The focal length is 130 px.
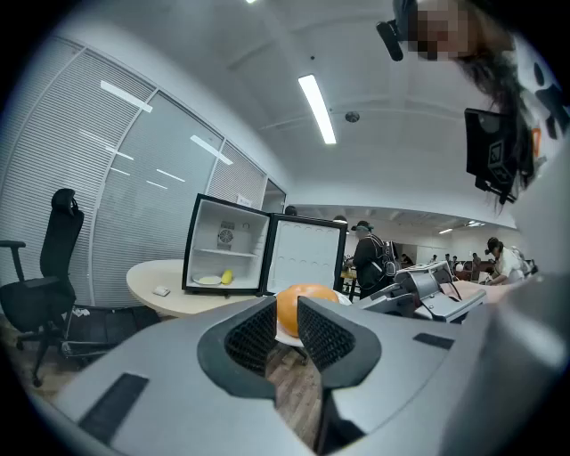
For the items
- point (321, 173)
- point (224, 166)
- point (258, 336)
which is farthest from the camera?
point (321, 173)

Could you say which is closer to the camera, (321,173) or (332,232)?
(332,232)

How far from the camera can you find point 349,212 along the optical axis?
295.4cm

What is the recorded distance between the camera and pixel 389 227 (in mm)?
2742

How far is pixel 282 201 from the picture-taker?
11.127ft

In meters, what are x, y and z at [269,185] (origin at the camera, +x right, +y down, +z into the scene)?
(-0.366, -0.968, 2.920)

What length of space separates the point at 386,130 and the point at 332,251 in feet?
9.955

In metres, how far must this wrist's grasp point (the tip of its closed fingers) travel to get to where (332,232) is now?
0.608

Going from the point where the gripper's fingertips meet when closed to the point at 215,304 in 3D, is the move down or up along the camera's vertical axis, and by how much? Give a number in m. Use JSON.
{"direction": "down", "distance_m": 0.278}

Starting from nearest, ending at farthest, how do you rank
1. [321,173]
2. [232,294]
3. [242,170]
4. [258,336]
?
[258,336] → [232,294] → [242,170] → [321,173]

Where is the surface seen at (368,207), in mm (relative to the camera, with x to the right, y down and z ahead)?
(1733, -439, 2553)

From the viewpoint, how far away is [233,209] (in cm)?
66.2

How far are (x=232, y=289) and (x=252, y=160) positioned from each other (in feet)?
7.227

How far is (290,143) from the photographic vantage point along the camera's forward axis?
118.82 inches

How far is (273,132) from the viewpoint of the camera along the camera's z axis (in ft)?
8.471

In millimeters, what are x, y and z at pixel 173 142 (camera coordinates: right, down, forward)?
(-1228, -949, 1058)

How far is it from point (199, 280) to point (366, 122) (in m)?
3.353

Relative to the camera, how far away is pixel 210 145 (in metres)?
1.488

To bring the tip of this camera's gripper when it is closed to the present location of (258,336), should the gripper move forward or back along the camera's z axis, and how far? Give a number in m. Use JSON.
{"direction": "back", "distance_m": 0.035}

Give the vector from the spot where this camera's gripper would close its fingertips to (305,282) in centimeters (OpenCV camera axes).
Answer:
(9.4, 22.1, 54.1)

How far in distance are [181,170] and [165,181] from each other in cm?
22.5

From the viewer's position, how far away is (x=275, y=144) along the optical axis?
2.723 metres

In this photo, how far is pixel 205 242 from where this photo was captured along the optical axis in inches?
28.96

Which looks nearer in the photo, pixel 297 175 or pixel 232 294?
pixel 232 294

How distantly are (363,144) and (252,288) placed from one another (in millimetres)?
3463

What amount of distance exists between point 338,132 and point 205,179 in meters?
2.726

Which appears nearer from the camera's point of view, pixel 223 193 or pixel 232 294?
pixel 232 294
